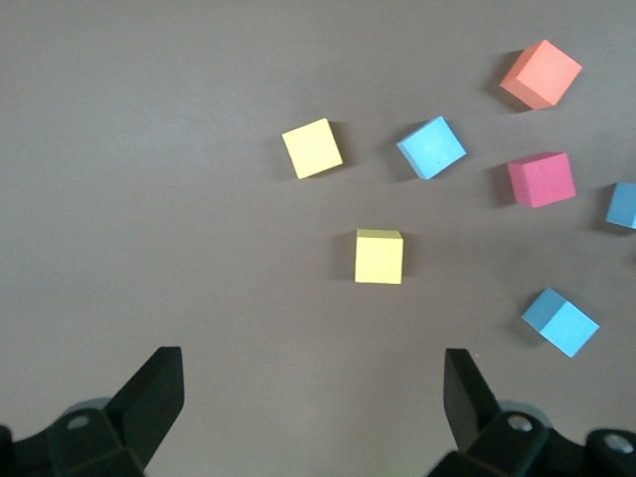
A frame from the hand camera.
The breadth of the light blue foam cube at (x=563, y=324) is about 5.6 cm.
